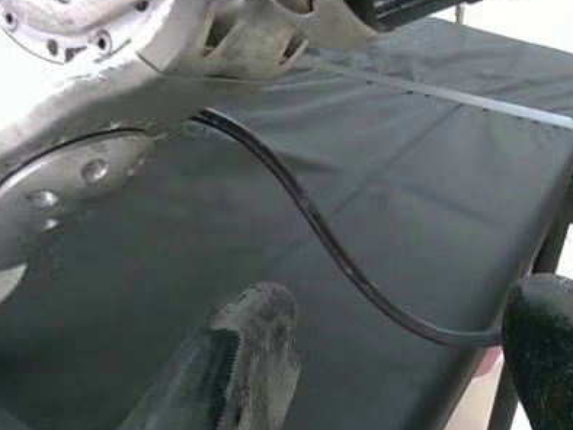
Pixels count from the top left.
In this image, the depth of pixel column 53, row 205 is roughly 15.8 centimeters.
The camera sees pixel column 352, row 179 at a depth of 39.6 centimeters.
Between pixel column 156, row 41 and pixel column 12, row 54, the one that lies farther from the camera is pixel column 12, row 54.
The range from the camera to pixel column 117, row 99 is 13.0 centimeters.
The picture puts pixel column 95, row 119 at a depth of 13.7 centimeters.
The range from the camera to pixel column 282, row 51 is 12.8 centimeters.
